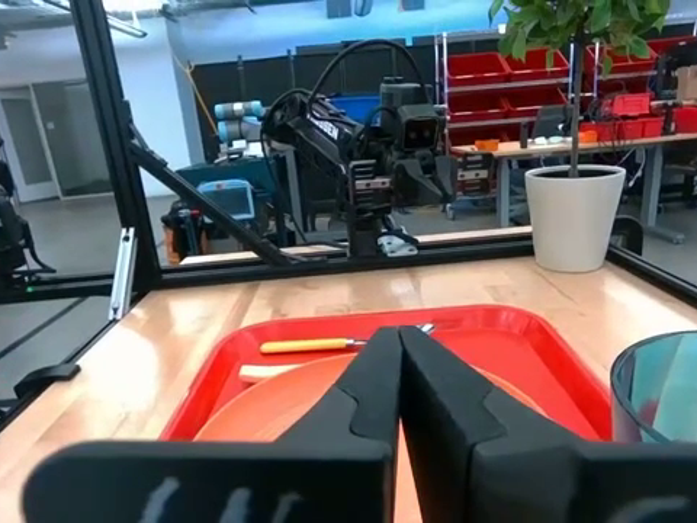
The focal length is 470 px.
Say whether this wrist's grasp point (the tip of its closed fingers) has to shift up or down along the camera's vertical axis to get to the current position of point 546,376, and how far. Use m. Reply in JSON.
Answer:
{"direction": "down", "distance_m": 0.082}

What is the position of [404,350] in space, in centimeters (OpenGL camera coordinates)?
(1.1, -1.7, -8.9)

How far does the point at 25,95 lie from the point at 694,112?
18.584ft

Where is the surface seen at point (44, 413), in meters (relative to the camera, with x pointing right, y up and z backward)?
(-0.268, -0.134, -0.410)

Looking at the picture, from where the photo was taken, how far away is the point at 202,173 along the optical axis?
262.3 cm

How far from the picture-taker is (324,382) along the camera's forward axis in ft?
1.30

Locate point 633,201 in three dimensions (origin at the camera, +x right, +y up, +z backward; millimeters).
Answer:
(2125, 449, -3483)

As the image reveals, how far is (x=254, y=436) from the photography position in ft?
1.11

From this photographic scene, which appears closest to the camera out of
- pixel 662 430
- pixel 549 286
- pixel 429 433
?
pixel 429 433

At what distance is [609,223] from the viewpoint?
0.62 metres

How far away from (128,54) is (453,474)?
5255 mm

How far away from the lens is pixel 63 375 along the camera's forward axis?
462mm

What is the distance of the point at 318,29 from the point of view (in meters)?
4.58

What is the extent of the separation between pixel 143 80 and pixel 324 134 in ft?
14.43

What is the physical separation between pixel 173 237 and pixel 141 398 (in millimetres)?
2325

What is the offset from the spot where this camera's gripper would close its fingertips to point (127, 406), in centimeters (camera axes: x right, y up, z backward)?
(-20.7, -10.9, -30.4)

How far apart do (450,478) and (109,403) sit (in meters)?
0.43

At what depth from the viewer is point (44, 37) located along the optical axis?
4544 mm

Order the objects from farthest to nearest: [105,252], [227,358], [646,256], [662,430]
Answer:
1. [105,252]
2. [646,256]
3. [227,358]
4. [662,430]

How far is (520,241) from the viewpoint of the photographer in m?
0.73

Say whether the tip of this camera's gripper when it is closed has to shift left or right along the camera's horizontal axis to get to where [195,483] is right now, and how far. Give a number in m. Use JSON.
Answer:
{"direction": "left", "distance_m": 0.022}

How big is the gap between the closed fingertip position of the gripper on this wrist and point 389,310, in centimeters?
46.8

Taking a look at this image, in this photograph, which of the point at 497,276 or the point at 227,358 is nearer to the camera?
the point at 227,358

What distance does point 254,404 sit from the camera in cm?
36.0

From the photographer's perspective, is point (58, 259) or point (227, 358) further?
point (58, 259)

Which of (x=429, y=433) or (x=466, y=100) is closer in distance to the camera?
(x=429, y=433)

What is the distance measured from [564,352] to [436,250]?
339mm
